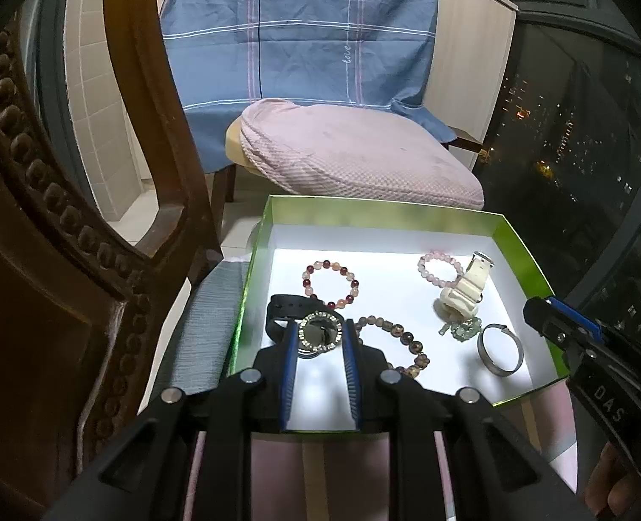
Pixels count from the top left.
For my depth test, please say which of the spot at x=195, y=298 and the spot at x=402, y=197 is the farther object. spot at x=402, y=197
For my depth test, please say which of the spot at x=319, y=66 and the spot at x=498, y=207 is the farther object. spot at x=498, y=207
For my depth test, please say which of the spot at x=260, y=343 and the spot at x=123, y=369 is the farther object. spot at x=260, y=343
